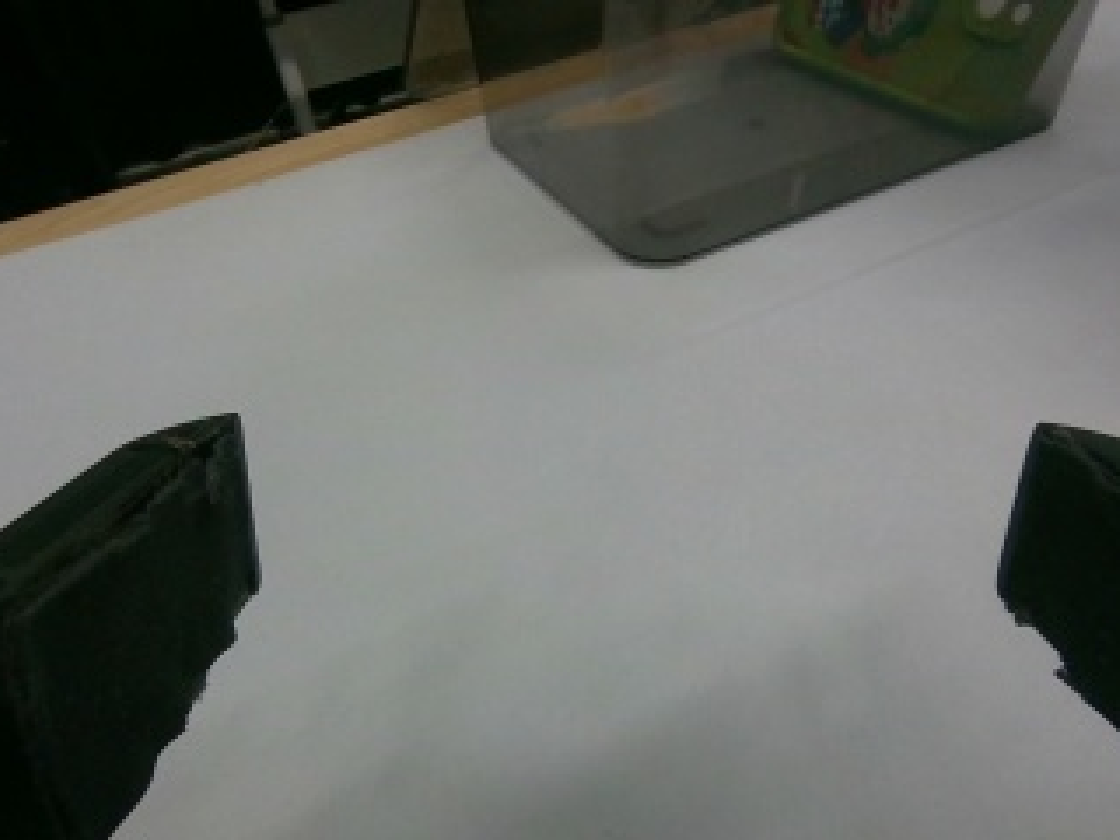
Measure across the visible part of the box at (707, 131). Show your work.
Physical span ≈ 24.5 cm
Edges: (491, 131), (1037, 131)
Apparent span = 1037 - 491 = 546 px
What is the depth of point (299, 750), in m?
0.17
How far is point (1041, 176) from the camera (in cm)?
31.0
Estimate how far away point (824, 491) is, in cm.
20.4
